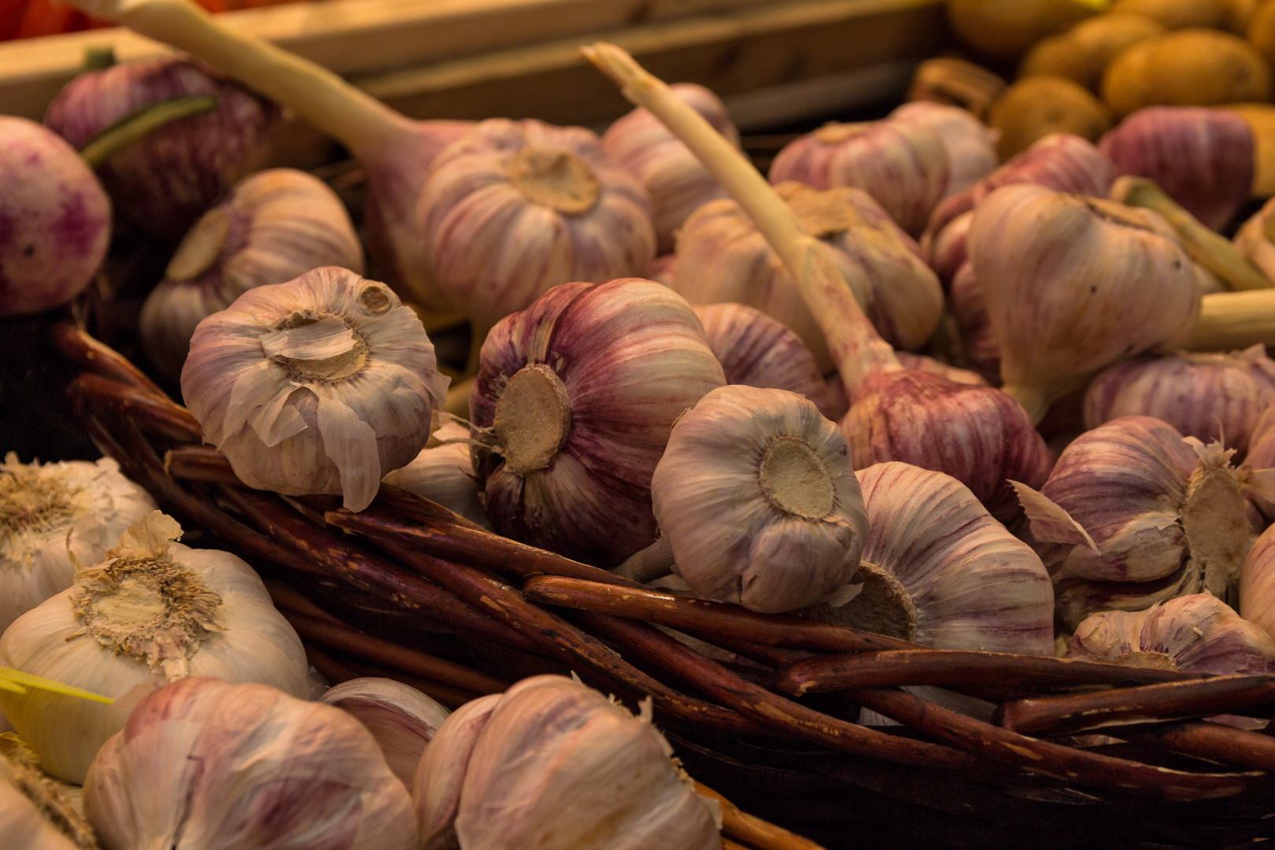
Depth comparison of the purple-striped garlic bulb seen at (584, 413) and the potato seen at (1089, 47): the farther is the potato.
The estimate for the length of the purple-striped garlic bulb seen at (584, 413) is 5.5 centimetres.
The distance from the camera to the dried garlic stem seen at (766, 216) is 35.0 centimetres.
